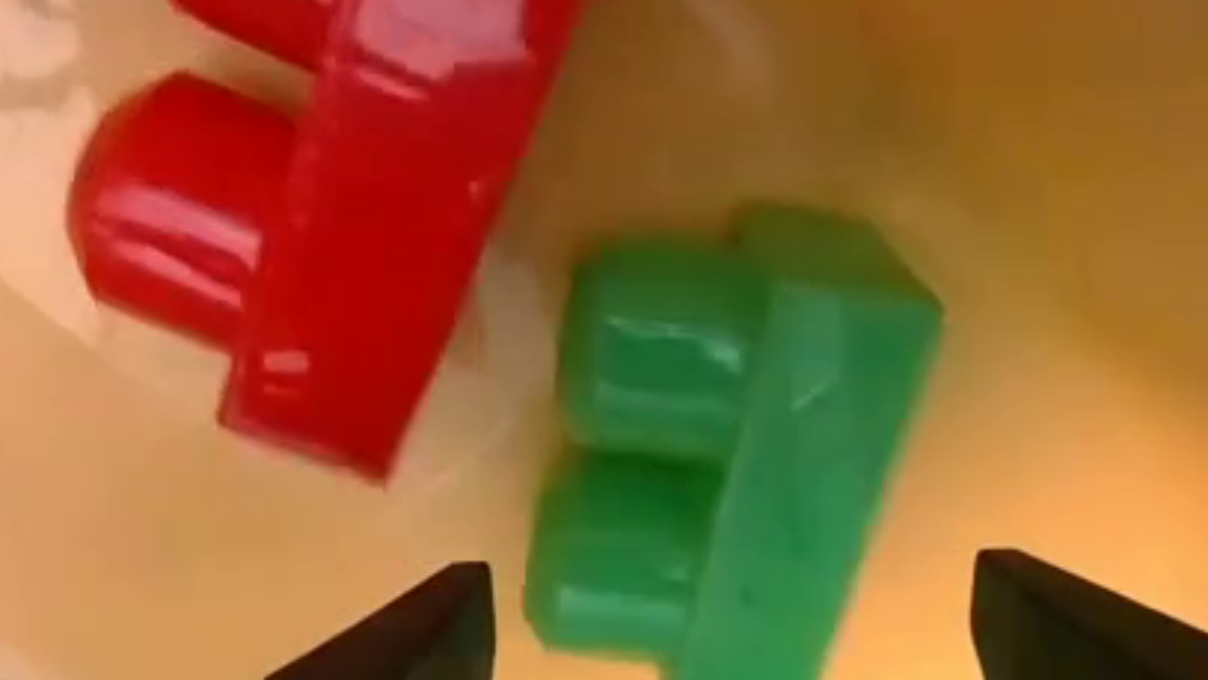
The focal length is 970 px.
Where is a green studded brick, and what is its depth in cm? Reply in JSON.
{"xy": [734, 461], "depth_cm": 11.1}
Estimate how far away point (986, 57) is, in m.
0.121
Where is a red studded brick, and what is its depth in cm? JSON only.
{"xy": [336, 149], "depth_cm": 8.6}
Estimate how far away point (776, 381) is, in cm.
10.6
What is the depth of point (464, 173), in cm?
8.8
